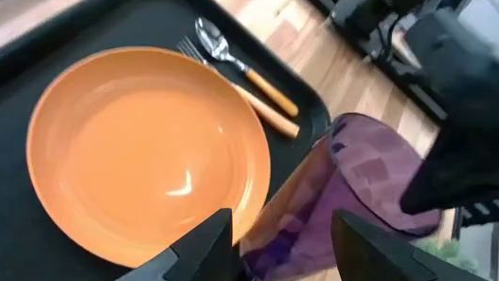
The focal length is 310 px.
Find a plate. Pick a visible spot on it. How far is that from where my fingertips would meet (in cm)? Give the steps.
Where the fingertips would meet: pixel (286, 223), depth ≈ 11.0 cm
Plate: pixel (147, 147), depth ≈ 35.0 cm
Forward = object depth - fingertip depth = 35.0 - 11.0 = 24.0 cm
Right of the fingertips ≈ -13.6 cm
Down from the fingertips ≈ -4.4 cm
Straight-line distance = sqrt(forward^2 + right^2 + down^2) = sqrt(24.0^2 + (-13.6)^2 + (-4.4)^2) = 27.9 cm
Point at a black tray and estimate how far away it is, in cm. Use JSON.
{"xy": [14, 251], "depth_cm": 26.8}
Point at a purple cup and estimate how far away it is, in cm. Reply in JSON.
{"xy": [355, 172], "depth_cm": 23.1}
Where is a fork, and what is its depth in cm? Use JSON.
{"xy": [277, 121], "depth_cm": 44.1}
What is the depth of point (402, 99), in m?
0.641
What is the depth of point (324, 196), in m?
0.186
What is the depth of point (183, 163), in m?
0.364
